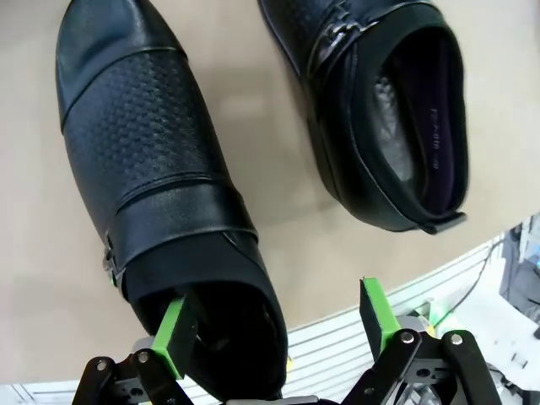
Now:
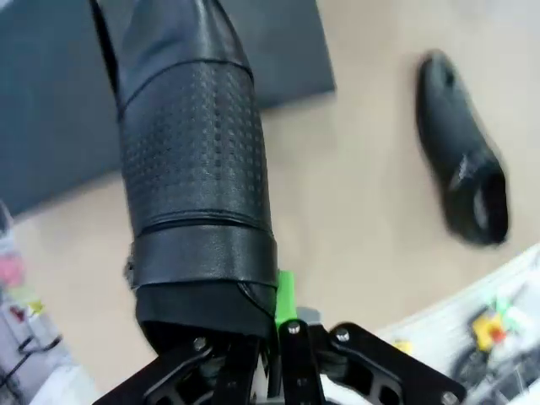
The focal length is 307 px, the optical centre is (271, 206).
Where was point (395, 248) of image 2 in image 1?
hidden
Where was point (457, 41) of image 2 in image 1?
out of view
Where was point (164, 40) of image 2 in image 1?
moved
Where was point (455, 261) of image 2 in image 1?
[347, 252]
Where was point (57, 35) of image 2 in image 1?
out of view
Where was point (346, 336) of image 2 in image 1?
on the gripper
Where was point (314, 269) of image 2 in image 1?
[43, 238]
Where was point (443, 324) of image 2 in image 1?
[346, 335]
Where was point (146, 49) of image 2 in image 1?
moved
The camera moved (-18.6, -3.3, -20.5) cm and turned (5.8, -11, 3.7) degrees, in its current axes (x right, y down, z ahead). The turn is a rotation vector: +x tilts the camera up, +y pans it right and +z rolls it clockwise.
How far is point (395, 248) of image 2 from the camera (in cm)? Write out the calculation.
Same point in image 1: hidden, so can't triangulate
Estimated depth ~ 41.7 cm
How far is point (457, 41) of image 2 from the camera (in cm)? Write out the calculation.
Same point in image 1: out of view, so can't triangulate
Estimated depth ~ 36.4 cm
